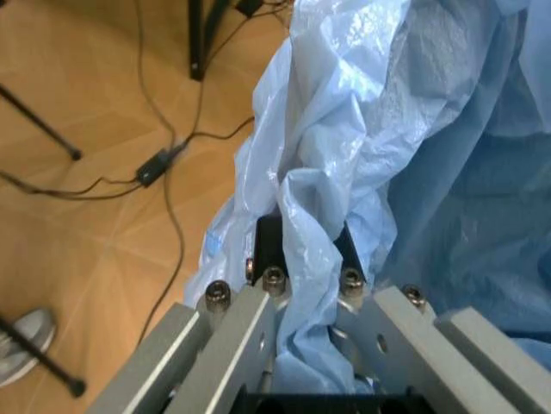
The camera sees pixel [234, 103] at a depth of 121.2cm.
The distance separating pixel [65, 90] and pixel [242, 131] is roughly 68.8cm.
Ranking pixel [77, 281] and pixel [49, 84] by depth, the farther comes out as pixel [49, 84].
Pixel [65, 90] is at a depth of 106.0cm.
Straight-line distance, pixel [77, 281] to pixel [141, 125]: 48.2cm.
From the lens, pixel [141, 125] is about 106.9cm away.
